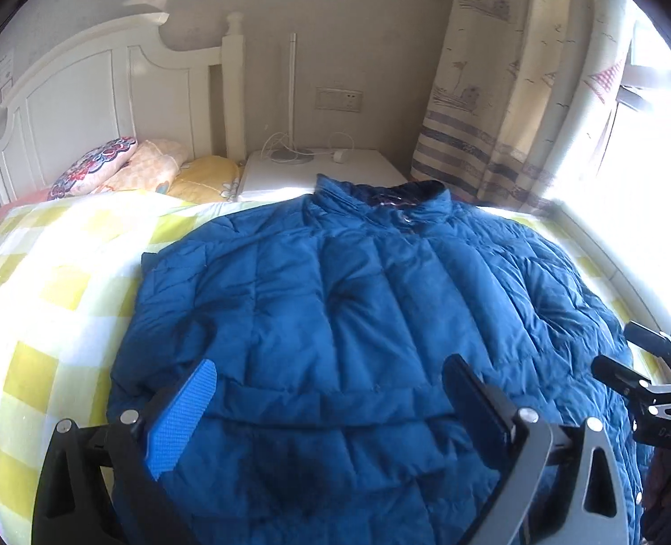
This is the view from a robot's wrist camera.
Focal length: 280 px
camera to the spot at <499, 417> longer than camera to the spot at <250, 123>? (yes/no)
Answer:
no
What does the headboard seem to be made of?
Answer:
White-painted wood
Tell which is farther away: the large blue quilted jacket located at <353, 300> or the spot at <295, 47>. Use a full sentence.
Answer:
Between the spot at <295, 47> and the large blue quilted jacket located at <353, 300>, the one that lies farther from the camera is the spot at <295, 47>.
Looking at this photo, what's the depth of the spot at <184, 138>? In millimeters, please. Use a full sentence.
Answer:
Measured from the camera, the spot at <184, 138> is 822 mm away.
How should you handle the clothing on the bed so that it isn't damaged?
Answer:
Grip the fabric gently at its edges and lift slowly so the quilting doesn't snag or tear.
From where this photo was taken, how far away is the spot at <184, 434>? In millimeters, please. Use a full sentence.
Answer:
The z-distance from the camera to the spot at <184, 434> is 73 mm.
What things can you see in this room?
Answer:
I can see a blue quilted jacket on a bed with checked bedding, some pillows, a white headboard, a bedside table with a white cable and a slim upright white object, a wall socket, and a patterned curtain by a window.
